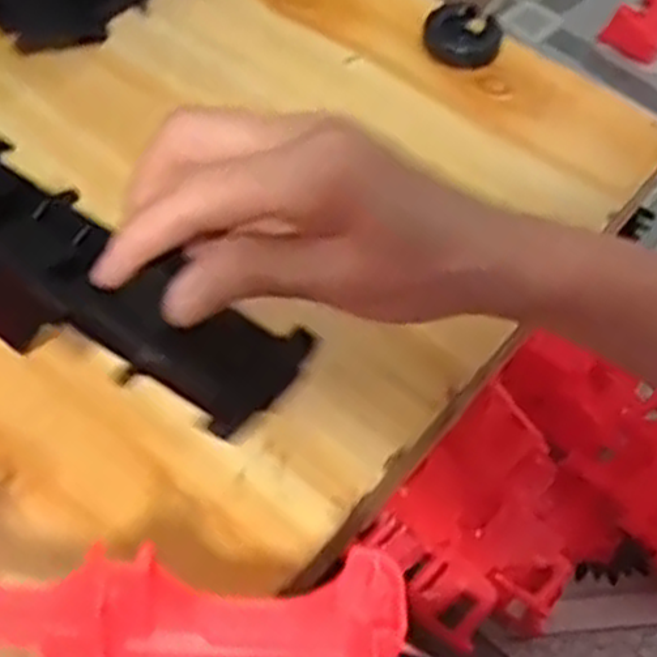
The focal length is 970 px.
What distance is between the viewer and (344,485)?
404mm

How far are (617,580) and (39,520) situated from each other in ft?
2.260

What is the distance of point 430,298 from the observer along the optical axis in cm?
31.3

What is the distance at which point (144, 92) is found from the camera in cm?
53.8

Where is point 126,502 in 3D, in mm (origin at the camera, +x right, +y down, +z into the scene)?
(-80, 69, 398)

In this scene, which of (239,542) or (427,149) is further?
(427,149)

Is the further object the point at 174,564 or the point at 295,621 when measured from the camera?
the point at 174,564

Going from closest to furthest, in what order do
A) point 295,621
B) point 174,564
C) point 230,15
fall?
point 295,621 → point 174,564 → point 230,15

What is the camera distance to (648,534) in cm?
87.9

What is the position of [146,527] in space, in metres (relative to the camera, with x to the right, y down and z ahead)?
(-0.070, 0.077, 0.391)

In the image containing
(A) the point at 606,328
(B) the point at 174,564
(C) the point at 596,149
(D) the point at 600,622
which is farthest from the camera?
(D) the point at 600,622

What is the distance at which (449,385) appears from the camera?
434mm

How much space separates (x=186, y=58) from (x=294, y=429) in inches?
9.88

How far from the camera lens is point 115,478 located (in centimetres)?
40.4

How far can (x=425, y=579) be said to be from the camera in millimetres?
792

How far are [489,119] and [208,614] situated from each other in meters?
0.341

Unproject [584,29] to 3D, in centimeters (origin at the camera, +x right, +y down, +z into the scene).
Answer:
(43.5, -50.9, 159.9)

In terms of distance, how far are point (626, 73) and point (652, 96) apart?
0.180 ft

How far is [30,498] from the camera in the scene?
1.322ft

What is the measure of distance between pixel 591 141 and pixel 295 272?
0.913ft

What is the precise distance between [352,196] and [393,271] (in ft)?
0.096

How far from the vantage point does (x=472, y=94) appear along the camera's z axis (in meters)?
0.545
